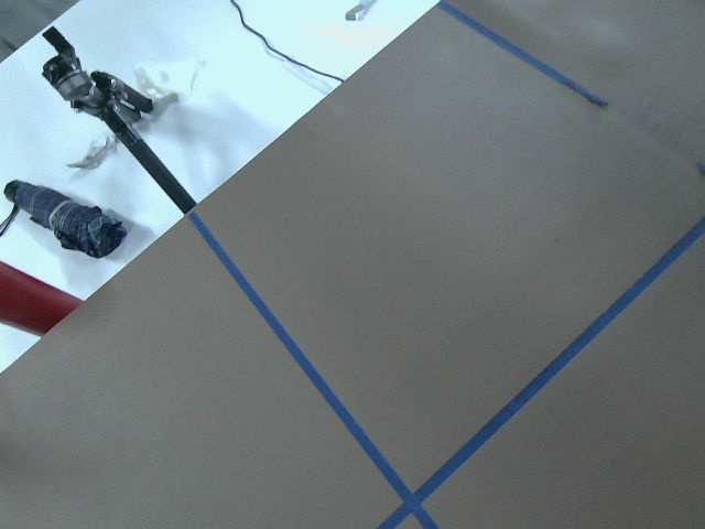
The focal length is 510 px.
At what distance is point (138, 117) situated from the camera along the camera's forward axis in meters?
0.824

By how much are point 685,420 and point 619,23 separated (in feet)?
1.370

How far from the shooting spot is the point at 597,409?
0.426 metres

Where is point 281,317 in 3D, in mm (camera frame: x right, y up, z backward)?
(-74, -52, -527)

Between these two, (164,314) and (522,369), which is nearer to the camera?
(522,369)

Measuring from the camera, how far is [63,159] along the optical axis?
0.842 metres

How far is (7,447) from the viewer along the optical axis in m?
0.544

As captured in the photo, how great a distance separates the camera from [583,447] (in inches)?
16.46

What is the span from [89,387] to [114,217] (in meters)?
0.308

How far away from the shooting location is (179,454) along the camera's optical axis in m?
0.497

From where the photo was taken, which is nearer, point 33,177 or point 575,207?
point 575,207

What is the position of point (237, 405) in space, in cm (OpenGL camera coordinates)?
(-11.3, -13.5, -50.3)

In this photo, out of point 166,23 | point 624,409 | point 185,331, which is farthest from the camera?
point 166,23

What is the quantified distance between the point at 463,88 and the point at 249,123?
1.134 ft

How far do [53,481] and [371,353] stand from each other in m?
0.350

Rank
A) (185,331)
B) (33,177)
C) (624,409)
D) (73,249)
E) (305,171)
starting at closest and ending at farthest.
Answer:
(624,409) < (185,331) < (305,171) < (73,249) < (33,177)

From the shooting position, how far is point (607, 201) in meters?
0.492

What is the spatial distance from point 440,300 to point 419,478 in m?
0.162

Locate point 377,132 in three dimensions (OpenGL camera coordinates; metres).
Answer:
(0.028, 0.154, -0.585)

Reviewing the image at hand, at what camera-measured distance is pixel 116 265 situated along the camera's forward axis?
747mm

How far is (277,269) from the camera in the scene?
550 mm

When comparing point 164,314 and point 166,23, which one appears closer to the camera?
point 164,314

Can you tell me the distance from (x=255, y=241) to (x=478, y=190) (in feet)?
0.812
